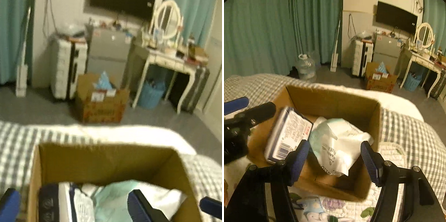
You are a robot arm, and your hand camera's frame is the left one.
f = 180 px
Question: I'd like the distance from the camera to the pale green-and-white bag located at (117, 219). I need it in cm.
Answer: 20 centimetres

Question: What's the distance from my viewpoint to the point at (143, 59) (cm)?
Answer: 185 centimetres

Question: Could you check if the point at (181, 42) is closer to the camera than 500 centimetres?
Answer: Yes

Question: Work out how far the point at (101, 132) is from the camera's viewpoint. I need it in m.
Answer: 0.49 metres

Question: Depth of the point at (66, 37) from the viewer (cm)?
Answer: 151 centimetres

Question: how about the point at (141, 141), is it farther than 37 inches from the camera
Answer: No

